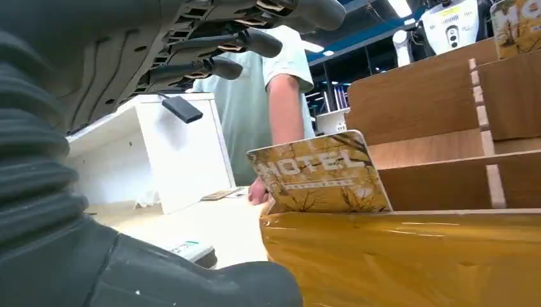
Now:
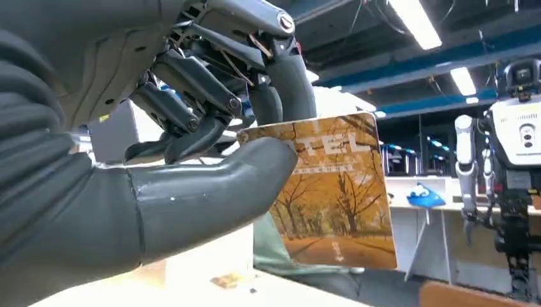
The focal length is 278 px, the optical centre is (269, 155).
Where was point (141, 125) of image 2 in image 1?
hidden
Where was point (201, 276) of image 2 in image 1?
[191, 198]
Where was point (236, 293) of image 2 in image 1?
[224, 204]
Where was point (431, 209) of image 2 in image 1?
hidden
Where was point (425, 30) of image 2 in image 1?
out of view
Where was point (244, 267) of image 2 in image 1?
[228, 187]
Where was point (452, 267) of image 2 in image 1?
hidden
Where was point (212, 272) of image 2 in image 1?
[201, 193]
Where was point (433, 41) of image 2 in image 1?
out of view
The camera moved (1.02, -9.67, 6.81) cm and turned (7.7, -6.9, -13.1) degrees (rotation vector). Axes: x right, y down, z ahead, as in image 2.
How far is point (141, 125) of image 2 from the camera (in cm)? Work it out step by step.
In image 1: hidden, so can't triangulate
Depth ~ 58.6 cm
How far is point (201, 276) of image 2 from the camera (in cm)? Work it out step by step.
In image 1: (191, 198)
Lens distortion: small
Without the rotation = (191, 198) rotated by (-7.7, 6.9, 13.1) degrees = (212, 220)
Parallax in y = 220 - 276 = -56 px
Pixels from centre = 220 - 155 = 65 px
Depth = (focal length * move down - pixels from centre * move ahead) / parallax = (278 * (-9.67) - 65 * 6.81) / (-56) = (-2688.26 - 442.65) / (-56) = -3130.91 / (-56) = 55.9 cm
